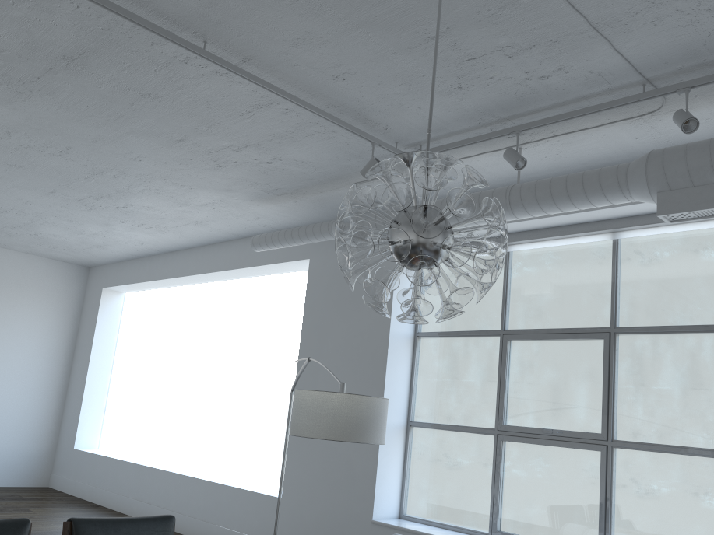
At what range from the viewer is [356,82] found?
3.92 m

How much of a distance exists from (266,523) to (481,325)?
35.3 feet

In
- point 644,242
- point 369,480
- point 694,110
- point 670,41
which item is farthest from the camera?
point 644,242

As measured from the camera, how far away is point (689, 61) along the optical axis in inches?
133

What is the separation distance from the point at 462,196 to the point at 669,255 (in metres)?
19.5

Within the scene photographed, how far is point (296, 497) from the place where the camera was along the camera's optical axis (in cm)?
620

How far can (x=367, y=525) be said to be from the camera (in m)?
5.55

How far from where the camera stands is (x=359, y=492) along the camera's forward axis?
18.6ft

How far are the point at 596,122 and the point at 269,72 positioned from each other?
6.35ft

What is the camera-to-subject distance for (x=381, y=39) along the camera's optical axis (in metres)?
3.46

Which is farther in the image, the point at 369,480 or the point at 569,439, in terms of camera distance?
the point at 369,480

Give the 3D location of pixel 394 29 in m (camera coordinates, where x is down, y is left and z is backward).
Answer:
(-1.15, -0.18, -3.36)

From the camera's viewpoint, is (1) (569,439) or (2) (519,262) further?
(2) (519,262)

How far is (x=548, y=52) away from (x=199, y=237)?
17.5ft

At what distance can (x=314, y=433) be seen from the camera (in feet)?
9.58

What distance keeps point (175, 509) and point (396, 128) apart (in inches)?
203

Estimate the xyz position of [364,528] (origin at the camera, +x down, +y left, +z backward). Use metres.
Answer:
(2.11, -0.06, -5.56)

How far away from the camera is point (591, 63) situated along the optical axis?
3.47 m

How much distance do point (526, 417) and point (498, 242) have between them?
603 inches

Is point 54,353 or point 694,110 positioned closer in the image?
point 694,110

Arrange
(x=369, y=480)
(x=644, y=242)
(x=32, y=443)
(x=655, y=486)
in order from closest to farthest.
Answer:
(x=369, y=480) < (x=32, y=443) < (x=655, y=486) < (x=644, y=242)

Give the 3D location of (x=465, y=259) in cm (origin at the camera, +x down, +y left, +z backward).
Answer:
(-2, -31, -198)

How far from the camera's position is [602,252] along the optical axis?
60.8ft
